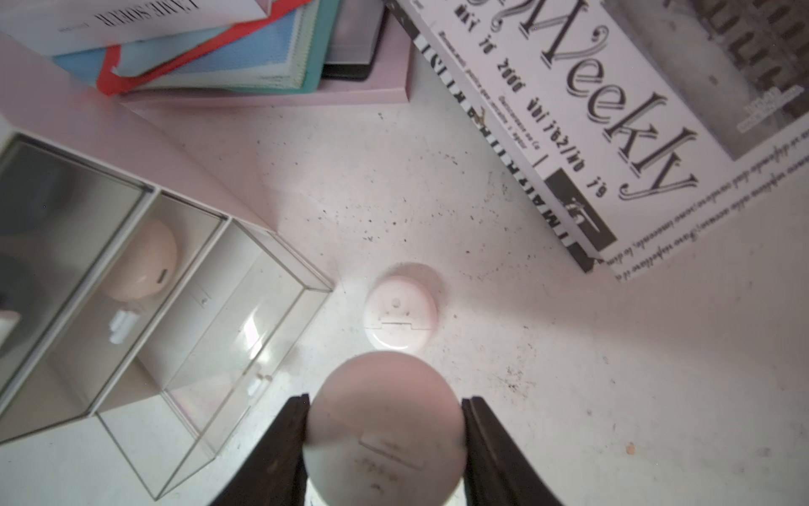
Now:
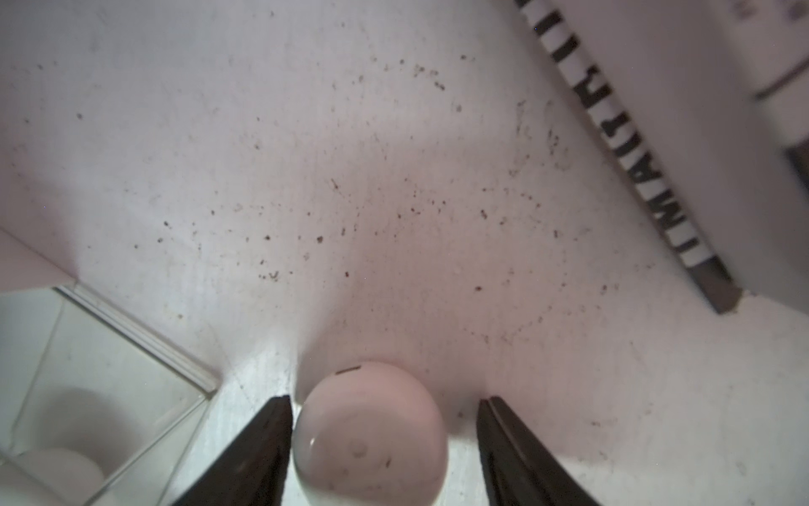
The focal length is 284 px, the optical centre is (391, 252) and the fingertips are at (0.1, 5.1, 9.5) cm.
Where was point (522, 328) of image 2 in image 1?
[488, 273]
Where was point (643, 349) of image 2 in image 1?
[549, 289]
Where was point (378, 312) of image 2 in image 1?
[418, 259]
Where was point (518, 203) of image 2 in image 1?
[488, 214]
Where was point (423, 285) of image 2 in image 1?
[441, 248]
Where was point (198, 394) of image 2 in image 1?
[322, 292]
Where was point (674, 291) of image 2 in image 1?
[563, 260]
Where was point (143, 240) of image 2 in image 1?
[311, 217]
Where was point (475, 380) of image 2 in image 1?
[464, 296]
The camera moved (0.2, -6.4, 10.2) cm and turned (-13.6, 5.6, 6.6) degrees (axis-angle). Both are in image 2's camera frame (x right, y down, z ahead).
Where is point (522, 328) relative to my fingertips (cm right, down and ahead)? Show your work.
In image 1: (488, 273)
Lens distortion: small
Without the rotation = (488, 273) rotated by (13.6, -5.6, -6.6) degrees = (457, 196)
Disparity in y = 196 − 328 = -132 px
Pixels from centre = 196 − 252 = -56 px
Depth = (focal length × move down − pixels from centre × move ahead) / disparity = (284 × (-6.4) − (-56) × 10.2) / (-132) = (-1817.6 − (-571.2)) / (-132) = -1246.4 / (-132) = 9.4 cm
Right of the camera = (x − centre x) × depth / focal length = (522 − 391) × 9.4 / 284 = 4.3 cm
Down from the camera = (y − centre y) × depth / focal length = (328 − 252) × 9.4 / 284 = 2.5 cm
Offset = (right, down, depth) − fingertips = (4.3, 2.5, 9.4) − (0.1, 5.1, 9.5) = (4.2, -2.6, -0.1) cm
If I closed now, would that point be between the fingertips? no
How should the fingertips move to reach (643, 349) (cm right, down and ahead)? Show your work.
In image 1: (549, 289)
Lens distortion: small
Without the rotation = (549, 289) rotated by (13.6, -5.6, -6.6) degrees = (514, 205)
Disparity in y = 205 − 349 = -144 px
Pixels from centre = 205 − 252 = -47 px
Depth = (focal length × move down − pixels from centre × move ahead) / disparity = (284 × (-6.4) − (-47) × 10.2) / (-144) = (-1817.6 − (-479.4)) / (-144) = -1338.2 / (-144) = 9.3 cm
Right of the camera ≈ 8.3 cm
Down from the camera ≈ 3.0 cm
Offset = (right, down, depth) − fingertips = (8.3, 3.0, 9.3) − (0.1, 5.1, 9.5) = (8.2, -2.1, -0.2) cm
If I closed now, would that point be between the fingertips? no
